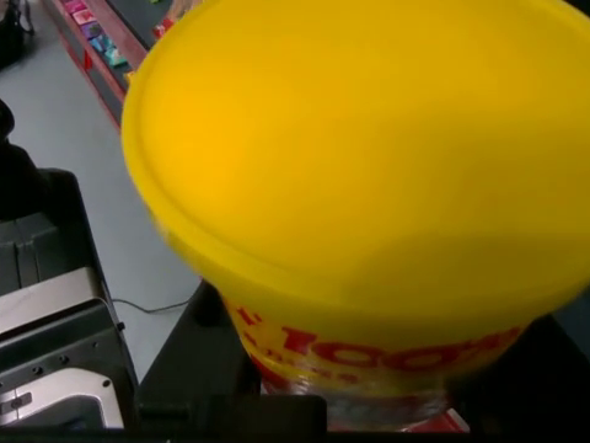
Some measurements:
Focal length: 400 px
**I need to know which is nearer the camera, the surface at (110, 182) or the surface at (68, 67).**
the surface at (110, 182)

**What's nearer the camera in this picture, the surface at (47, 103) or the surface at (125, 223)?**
the surface at (125, 223)

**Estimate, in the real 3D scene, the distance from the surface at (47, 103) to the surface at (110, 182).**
around 0.77 meters

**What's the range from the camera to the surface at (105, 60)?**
around 1.39 meters

